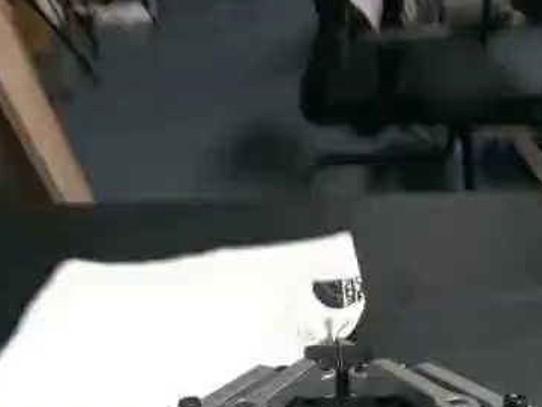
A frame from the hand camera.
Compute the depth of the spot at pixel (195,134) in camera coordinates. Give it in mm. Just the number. 2424
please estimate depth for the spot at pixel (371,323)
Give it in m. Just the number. 0.244
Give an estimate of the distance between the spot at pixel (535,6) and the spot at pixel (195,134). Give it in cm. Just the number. 242.4
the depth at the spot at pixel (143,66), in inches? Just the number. 132.0
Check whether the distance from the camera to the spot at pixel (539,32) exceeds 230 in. no
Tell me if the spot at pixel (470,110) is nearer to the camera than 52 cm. no
